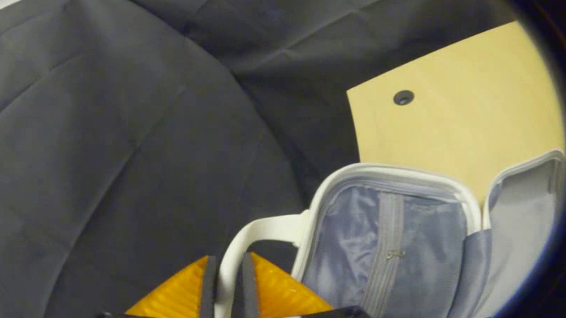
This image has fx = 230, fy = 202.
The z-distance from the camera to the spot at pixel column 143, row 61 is 62.6 centimetres.
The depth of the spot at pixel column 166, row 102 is 66.4 centimetres.
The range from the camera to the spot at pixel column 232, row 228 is 71.3 centimetres.
